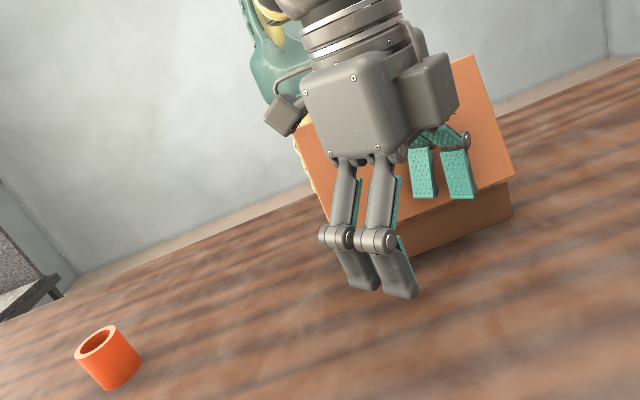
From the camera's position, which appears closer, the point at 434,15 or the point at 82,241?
the point at 434,15

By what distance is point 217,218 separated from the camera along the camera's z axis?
3.043 meters

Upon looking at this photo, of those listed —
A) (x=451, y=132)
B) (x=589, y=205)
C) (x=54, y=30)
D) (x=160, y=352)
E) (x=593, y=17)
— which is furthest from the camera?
(x=593, y=17)

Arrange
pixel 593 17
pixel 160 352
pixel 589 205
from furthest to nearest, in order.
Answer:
pixel 593 17, pixel 160 352, pixel 589 205

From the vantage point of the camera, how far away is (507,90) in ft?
9.426

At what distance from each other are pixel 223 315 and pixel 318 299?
124mm

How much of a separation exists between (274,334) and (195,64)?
2.635 meters

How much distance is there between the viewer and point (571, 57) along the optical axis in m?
2.824

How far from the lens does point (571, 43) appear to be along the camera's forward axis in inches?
109.59

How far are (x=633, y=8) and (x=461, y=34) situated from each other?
1165 millimetres

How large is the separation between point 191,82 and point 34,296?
5.588 feet

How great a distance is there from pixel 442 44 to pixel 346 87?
9.457ft

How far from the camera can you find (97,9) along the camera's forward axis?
239.5 cm

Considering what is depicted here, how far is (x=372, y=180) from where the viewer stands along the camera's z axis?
0.220m

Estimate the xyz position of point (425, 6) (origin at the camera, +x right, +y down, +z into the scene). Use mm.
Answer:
(769, -1411, 2584)

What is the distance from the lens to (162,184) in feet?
9.468

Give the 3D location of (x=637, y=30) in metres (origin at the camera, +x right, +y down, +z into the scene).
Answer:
(2.276, -1.215, 2.541)

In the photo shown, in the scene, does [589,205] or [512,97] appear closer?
[589,205]

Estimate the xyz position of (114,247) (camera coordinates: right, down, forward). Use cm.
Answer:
(-176.9, 40.9, 305.0)

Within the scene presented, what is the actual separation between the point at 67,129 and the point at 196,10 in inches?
51.89

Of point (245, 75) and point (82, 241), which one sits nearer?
point (245, 75)

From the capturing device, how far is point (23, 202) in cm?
283.1

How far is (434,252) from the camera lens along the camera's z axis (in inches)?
14.59
